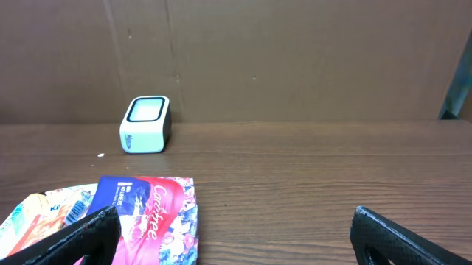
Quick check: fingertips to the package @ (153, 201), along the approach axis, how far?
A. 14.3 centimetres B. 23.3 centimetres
A
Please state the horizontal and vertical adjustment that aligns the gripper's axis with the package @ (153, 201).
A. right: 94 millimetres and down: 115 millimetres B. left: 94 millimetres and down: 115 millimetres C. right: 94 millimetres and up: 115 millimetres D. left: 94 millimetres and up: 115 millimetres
B
